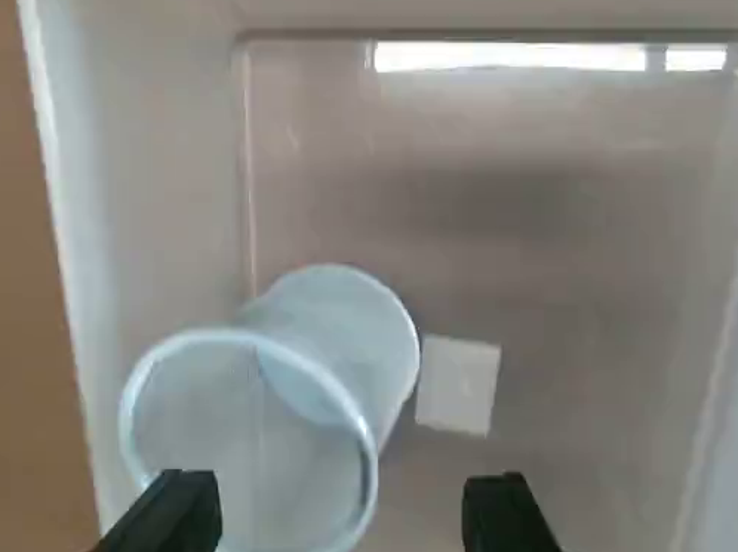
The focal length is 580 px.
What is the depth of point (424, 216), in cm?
24.5
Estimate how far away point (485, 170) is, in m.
0.234
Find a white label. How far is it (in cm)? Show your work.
Location: (458, 367)
Edge pixels: (420, 380), (494, 390)
Apparent size = sqrt((494 - 420)^2 + (390 - 380)^2) = 75 px
Real size: about 3.4 cm
Depth = focal length * real size / apparent size = 580 * 3.4 / 75 = 26.3 cm
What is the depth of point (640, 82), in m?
0.212
